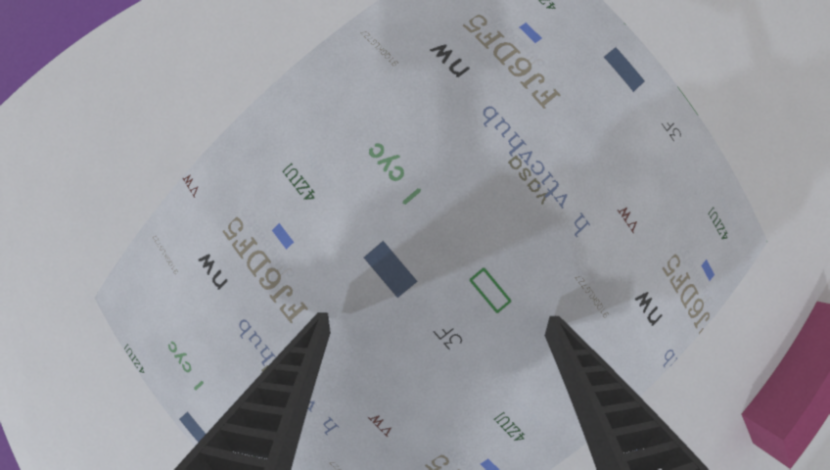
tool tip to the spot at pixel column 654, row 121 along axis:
4 centimetres
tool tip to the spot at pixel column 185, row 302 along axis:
1 centimetre
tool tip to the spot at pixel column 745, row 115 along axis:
4 centimetres
